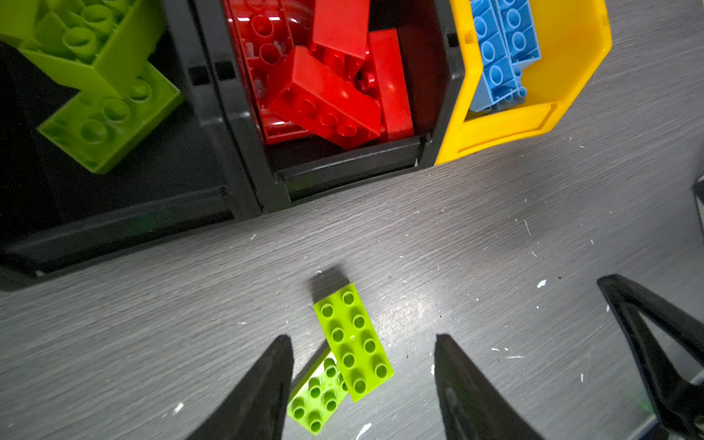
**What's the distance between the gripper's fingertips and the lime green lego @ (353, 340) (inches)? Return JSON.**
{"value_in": 3.1}

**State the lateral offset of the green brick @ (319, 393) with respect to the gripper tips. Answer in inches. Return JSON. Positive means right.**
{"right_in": -1.1}

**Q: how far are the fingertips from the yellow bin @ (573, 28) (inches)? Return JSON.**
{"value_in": 9.5}

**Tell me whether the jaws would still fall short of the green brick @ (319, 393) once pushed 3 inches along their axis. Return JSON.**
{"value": false}

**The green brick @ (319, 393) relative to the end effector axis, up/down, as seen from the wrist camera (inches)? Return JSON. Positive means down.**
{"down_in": 3.9}

